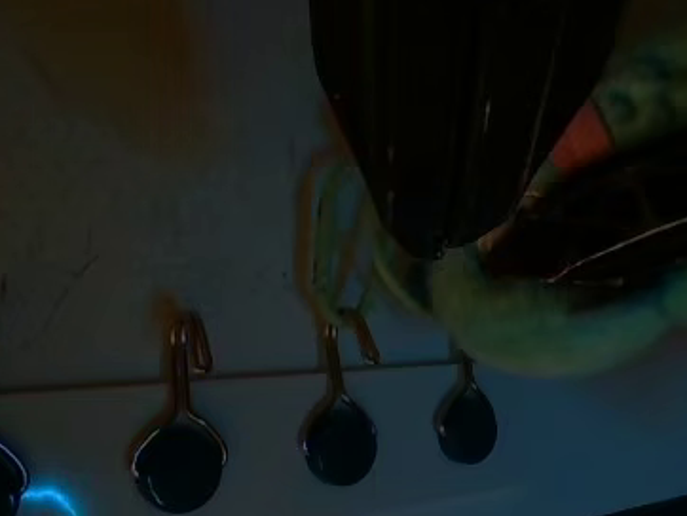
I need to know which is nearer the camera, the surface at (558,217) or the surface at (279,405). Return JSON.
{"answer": "surface at (558,217)"}
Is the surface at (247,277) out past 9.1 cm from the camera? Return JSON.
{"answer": true}
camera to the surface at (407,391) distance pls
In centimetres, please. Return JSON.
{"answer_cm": 22.9}
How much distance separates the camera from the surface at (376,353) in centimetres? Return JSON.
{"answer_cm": 22.5}
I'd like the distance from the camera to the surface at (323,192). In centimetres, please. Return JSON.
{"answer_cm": 21.8}
